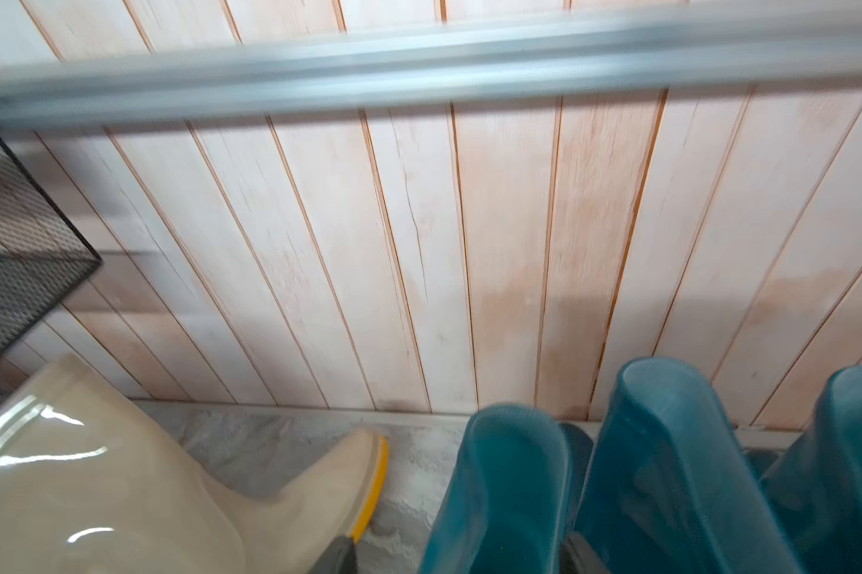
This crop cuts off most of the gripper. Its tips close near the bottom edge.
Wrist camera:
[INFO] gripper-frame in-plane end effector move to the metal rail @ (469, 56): Right by 3 millimeters and up by 120 millimeters
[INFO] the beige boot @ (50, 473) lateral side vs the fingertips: Left
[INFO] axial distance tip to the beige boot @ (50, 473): 133 millimeters
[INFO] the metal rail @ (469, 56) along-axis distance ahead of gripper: 225 millimeters
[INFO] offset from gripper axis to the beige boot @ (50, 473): Left by 276 millimeters and down by 110 millimeters
